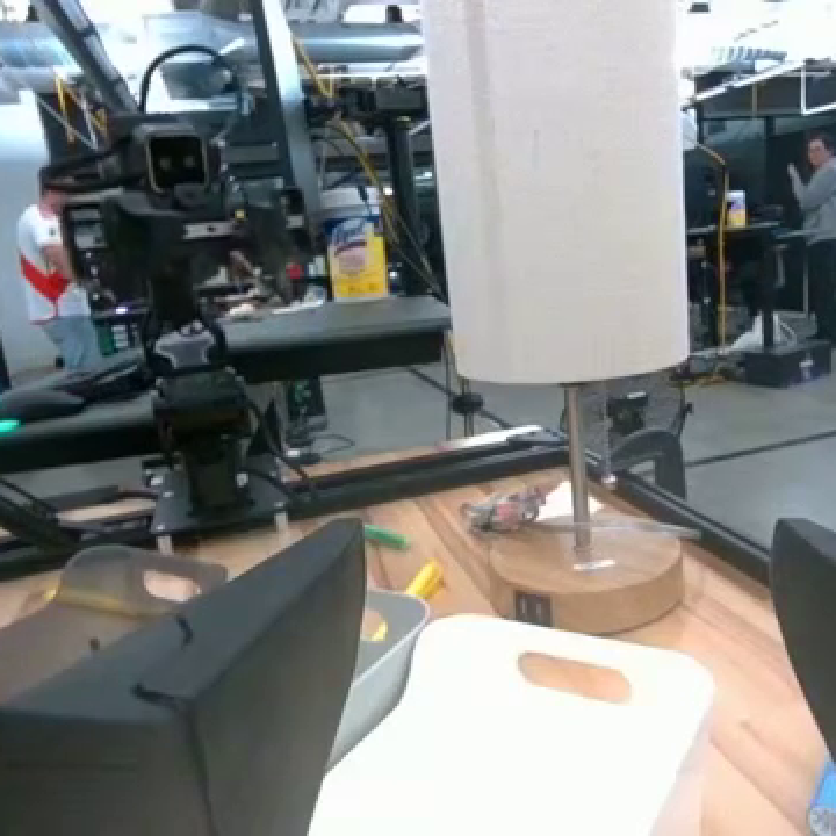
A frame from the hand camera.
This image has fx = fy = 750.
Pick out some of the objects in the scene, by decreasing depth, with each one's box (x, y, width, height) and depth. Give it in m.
yellow marker: [369, 562, 75, 79], 0.586 m
white table lamp: [423, 0, 267, 571], 0.394 m
gray plastic bin: [330, 590, 100, 176], 0.336 m
white cutting board: [309, 615, 404, 221], 0.321 m

